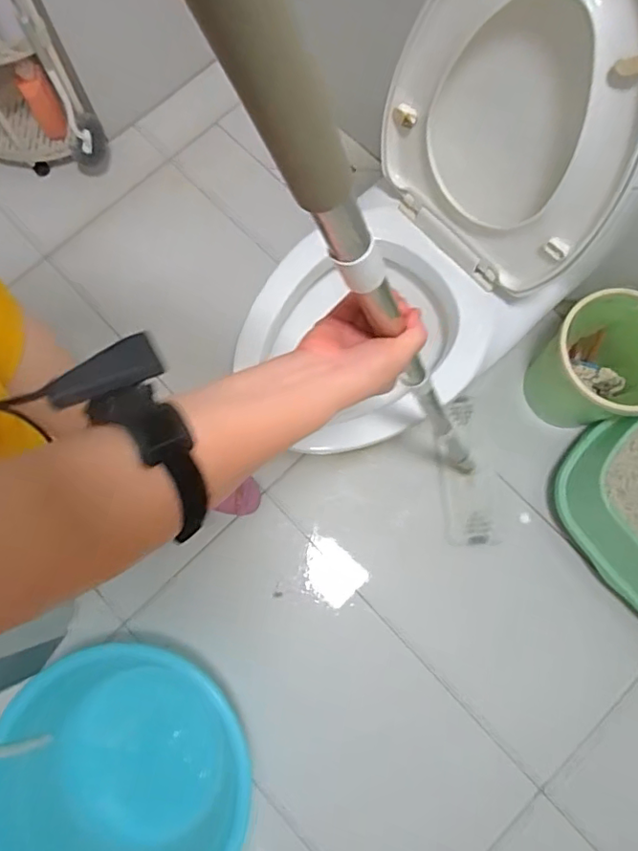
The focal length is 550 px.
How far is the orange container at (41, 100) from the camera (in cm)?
122.0
